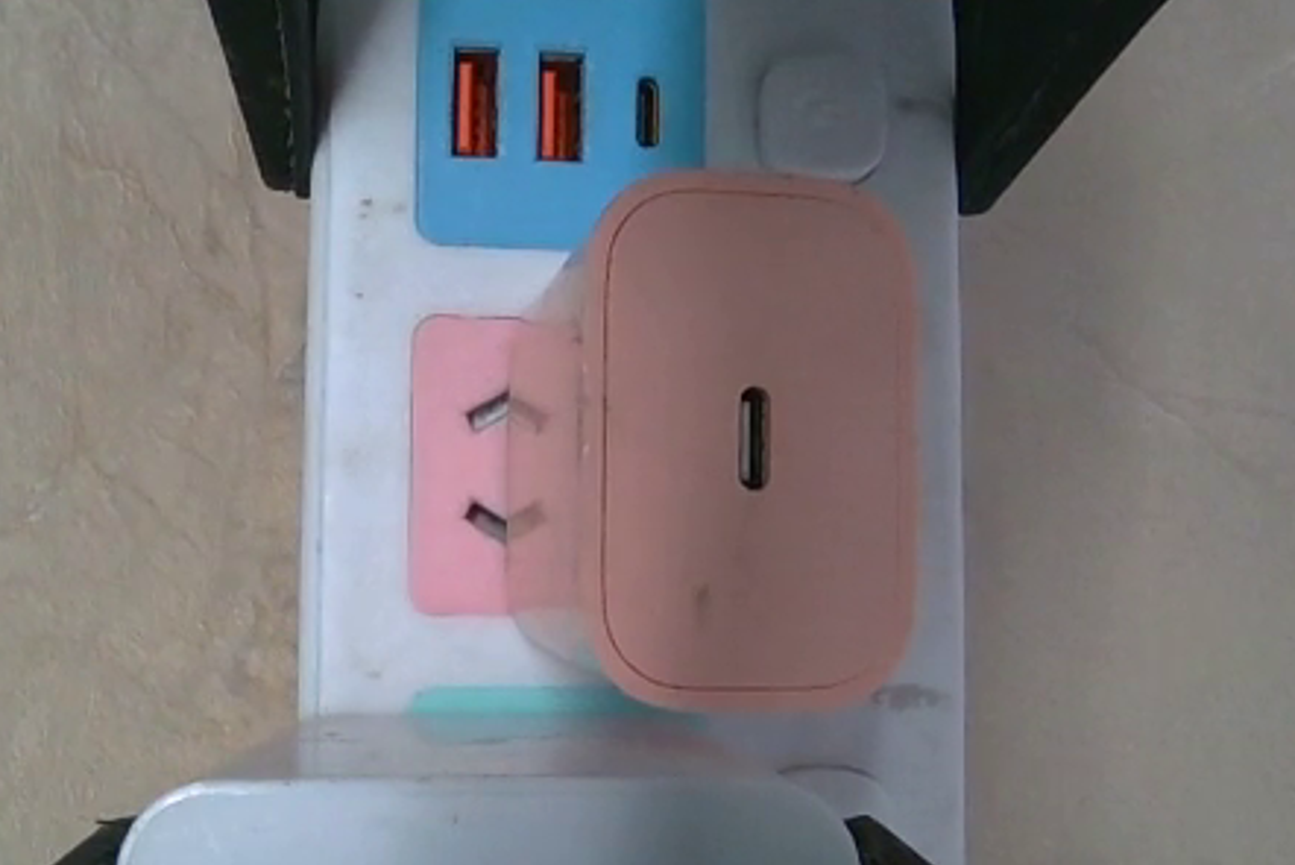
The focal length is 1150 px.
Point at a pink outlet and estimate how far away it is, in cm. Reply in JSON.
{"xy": [461, 356], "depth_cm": 12.9}
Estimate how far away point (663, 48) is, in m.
0.133
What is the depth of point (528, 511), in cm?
11.3
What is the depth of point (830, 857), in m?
0.081
